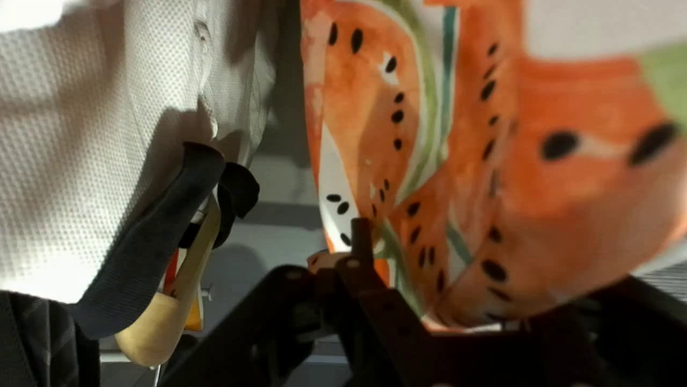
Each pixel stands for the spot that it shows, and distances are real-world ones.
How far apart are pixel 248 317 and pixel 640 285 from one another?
0.108 m

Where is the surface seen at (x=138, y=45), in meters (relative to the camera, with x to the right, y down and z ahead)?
(-0.104, -0.075, 0.198)

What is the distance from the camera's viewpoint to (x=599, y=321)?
0.116 meters

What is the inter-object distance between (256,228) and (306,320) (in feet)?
1.311

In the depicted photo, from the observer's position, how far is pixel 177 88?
22.4 centimetres

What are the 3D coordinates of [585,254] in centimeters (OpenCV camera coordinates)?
(4.5, 1.1, 7.4)

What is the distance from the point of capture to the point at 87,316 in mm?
185

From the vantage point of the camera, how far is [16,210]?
13.4 cm

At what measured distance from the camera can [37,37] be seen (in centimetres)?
13.0

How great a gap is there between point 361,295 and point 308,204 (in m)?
0.400

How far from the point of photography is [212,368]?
0.082m

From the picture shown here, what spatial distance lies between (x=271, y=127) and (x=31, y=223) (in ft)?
1.104

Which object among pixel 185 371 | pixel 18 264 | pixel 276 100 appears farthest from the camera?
pixel 276 100

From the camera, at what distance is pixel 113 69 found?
0.175m

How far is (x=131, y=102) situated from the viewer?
194 millimetres

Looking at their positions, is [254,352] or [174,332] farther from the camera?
[174,332]

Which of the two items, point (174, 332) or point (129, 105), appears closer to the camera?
point (129, 105)

